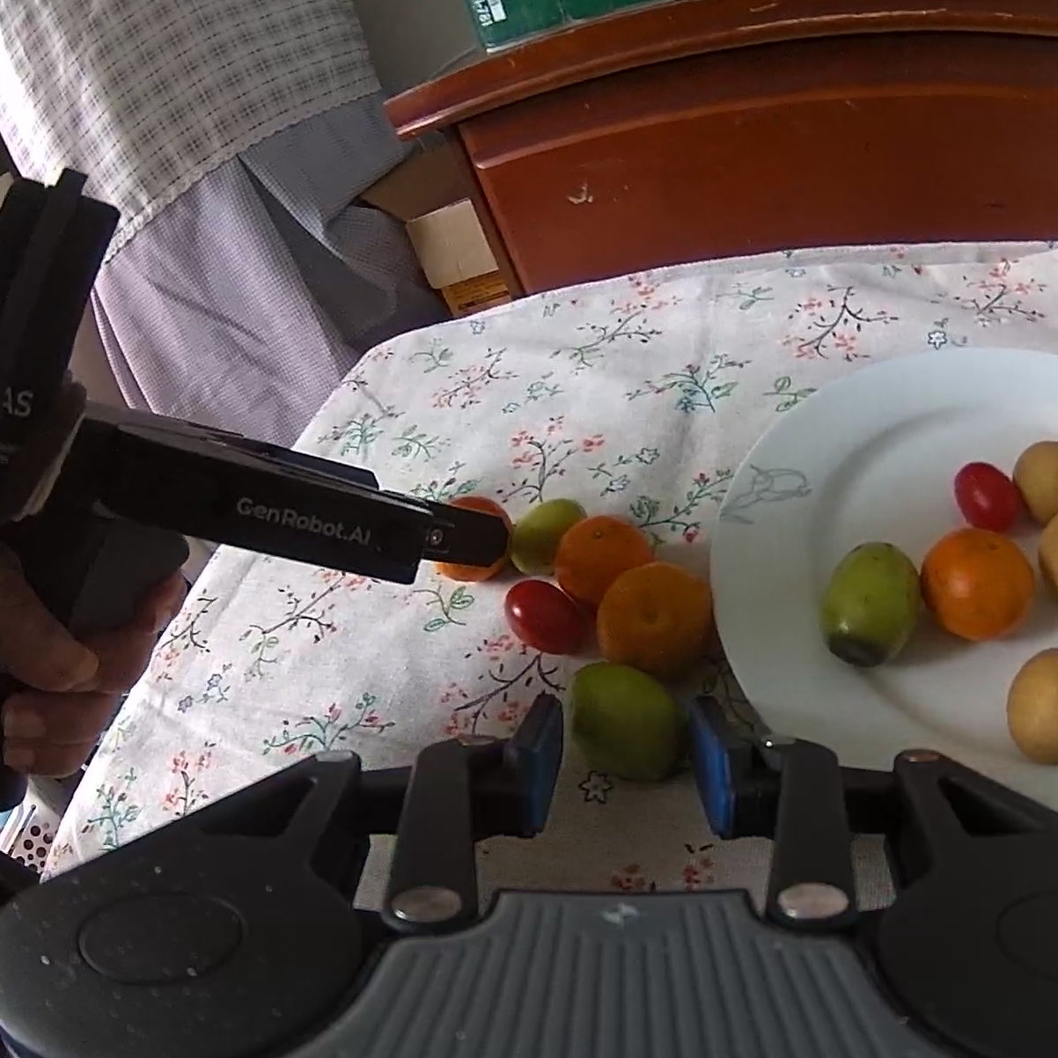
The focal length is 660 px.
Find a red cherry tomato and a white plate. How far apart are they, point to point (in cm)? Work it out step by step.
Red cherry tomato: at (547, 619), depth ≈ 20.3 cm
White plate: at (864, 459), depth ≈ 21.8 cm
Offset across the image ≈ 12.1 cm
Depth offset = 21.8 − 20.3 = 1.5 cm
Distance = √(offset across the image² + depth offset²) = √(12.1² + 1.5²) = 12.2 cm
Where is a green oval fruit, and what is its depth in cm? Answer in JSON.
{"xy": [870, 615], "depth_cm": 15.3}
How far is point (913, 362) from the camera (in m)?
0.234
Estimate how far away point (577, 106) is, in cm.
28.7
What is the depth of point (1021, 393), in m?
0.213
